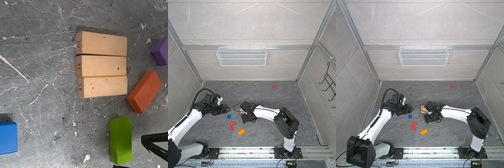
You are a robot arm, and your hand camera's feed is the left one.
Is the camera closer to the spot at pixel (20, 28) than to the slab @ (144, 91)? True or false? True
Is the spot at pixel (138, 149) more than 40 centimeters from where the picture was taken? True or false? False
